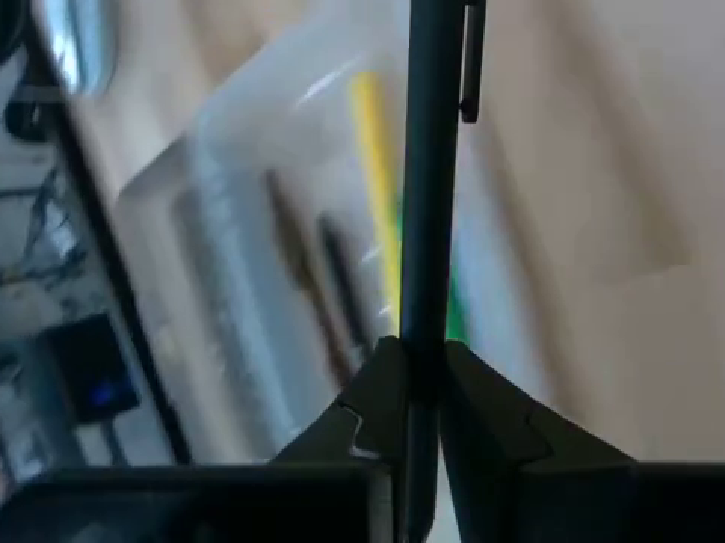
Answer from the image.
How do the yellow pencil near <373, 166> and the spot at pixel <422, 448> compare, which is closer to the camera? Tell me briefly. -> I'd say the spot at pixel <422, 448>.
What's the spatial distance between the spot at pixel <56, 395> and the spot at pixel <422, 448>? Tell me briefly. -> It comes to 266.2 cm.
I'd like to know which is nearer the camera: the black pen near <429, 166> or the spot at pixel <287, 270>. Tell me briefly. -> The nearer one is the black pen near <429, 166>.
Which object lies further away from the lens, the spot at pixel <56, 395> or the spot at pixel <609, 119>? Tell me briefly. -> The spot at pixel <56, 395>, by depth.
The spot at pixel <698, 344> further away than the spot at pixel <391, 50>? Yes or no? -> no
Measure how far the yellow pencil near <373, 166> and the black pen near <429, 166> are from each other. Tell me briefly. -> Straight line: 11.4 cm.
